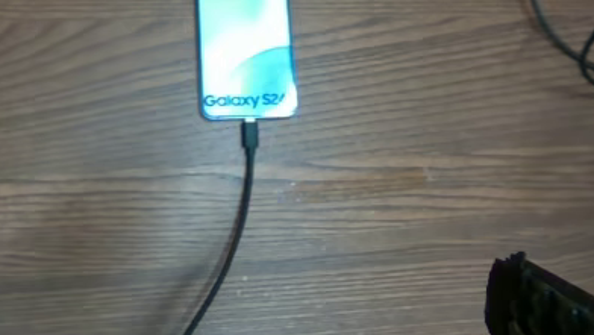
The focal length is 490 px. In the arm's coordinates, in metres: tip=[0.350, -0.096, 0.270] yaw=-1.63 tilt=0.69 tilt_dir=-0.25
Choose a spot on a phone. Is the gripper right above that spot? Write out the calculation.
Phone: at (247, 64)
Where the gripper would land: (167, 239)
Gap right in the picture: about 0.056 m
Gap up in the picture: about 0.135 m
Picture right, in the arm's axes = (cos(yaw), sin(yaw)) = (cos(-1.63), sin(-1.63)) = (-0.059, -0.998)
Picture up, in the arm's axes = (-sin(yaw), cos(yaw)) = (0.998, -0.059)
Move = gap right * picture right + gap up * picture up = 0.056 * (-0.059, -0.998) + 0.135 * (0.998, -0.059) = (0.131, -0.064) m
Goal = tip + move = (0.350, -0.096) + (0.131, -0.064) = (0.481, -0.160) m
Distance to move = sqrt(0.131^2 + (-0.064)^2) = 0.146 m
Lined up (within 0.02 m)? 0.146 >= 0.02, so no
